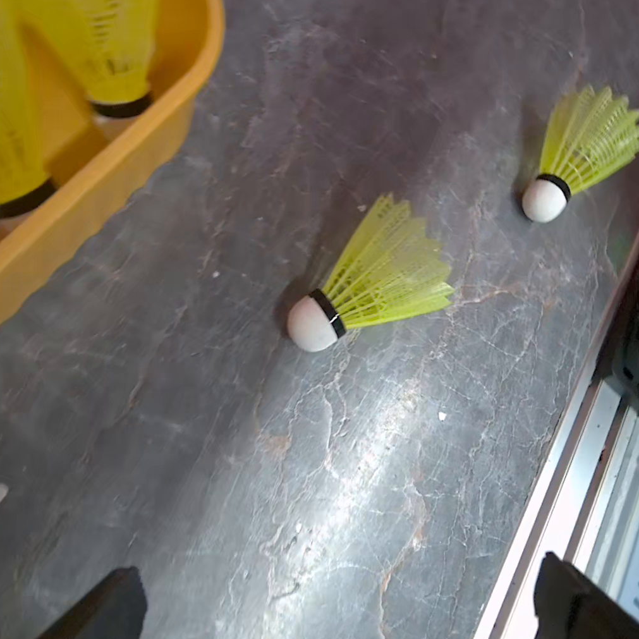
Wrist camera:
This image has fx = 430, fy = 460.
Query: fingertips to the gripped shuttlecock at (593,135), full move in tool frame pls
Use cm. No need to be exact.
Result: 16 centimeters to the right, then 8 centimeters up, then 24 centimeters forward
